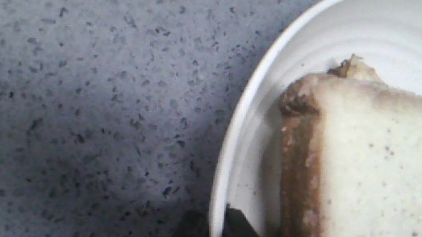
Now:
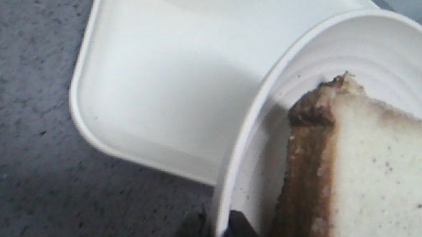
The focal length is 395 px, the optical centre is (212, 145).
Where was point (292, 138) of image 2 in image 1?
moved
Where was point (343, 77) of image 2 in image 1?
moved
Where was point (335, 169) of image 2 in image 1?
moved
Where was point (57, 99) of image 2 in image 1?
out of view
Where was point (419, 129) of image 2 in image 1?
moved
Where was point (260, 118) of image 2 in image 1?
moved
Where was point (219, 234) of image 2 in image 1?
moved
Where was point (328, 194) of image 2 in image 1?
moved
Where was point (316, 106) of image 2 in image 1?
moved
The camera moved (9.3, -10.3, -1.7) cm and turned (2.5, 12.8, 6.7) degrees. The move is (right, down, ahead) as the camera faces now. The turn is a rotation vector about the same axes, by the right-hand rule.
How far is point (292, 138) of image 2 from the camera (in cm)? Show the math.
Match in image 1: it moved, so can't triangulate
Depth ≈ 14.2 cm
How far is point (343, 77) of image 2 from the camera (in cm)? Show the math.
Match in image 1: it moved, so can't triangulate
Depth ≈ 16.3 cm
